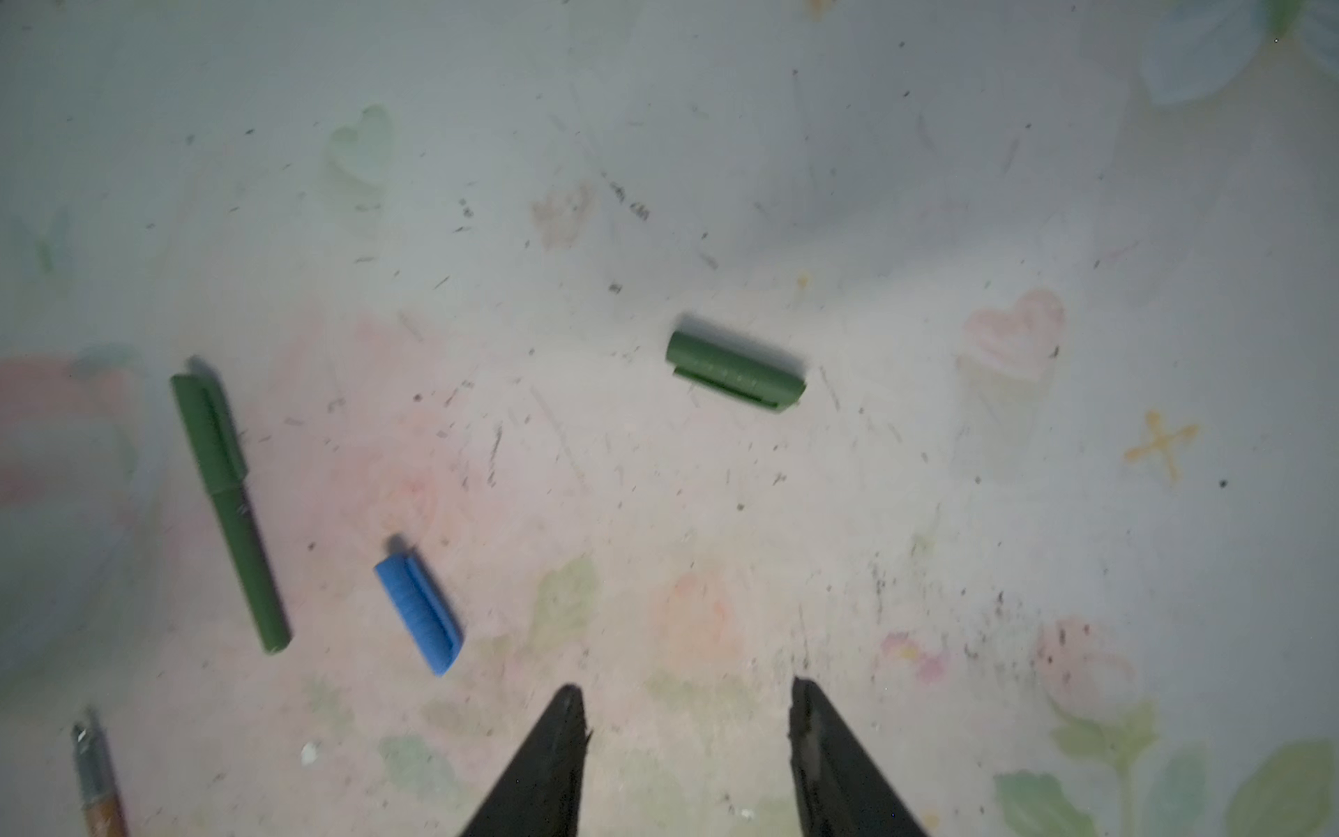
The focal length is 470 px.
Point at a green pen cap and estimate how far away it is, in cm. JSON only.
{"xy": [708, 364], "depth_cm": 19.4}
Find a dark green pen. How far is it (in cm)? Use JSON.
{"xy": [202, 405], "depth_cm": 23.3}
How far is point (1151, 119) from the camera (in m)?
0.17
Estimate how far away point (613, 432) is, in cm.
21.3
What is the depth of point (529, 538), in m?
0.22
